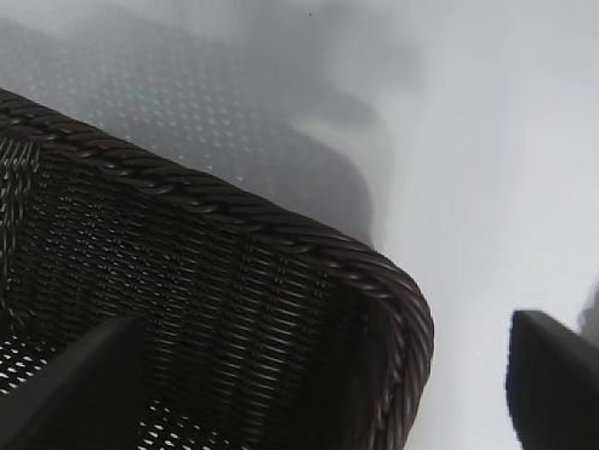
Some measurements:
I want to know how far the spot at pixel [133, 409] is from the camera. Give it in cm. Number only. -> 11.8
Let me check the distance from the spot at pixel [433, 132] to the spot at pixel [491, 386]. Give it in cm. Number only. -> 13.2
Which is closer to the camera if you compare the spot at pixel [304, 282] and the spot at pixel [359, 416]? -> spot at pixel [359, 416]
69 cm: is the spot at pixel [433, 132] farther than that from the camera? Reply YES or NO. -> NO
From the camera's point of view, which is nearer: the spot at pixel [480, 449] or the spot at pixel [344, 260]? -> spot at pixel [344, 260]
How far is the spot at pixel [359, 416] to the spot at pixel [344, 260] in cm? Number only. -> 8.4
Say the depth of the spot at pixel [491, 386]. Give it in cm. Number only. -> 31.7
